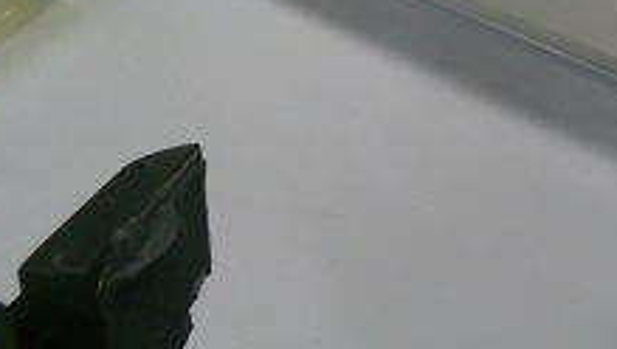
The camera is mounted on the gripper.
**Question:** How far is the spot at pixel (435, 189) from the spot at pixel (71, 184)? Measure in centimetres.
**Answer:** approx. 17.7 cm

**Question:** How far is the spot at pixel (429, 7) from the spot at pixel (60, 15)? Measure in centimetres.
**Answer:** approx. 22.7 cm

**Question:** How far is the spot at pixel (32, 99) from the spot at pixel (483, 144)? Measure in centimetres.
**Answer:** approx. 24.6 cm

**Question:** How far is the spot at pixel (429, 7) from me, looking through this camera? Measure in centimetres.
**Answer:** approx. 33.8 cm

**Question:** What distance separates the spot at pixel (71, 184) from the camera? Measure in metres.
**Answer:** approx. 0.315 m

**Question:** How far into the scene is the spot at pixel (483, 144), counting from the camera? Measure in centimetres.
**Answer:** approx. 28.1 cm

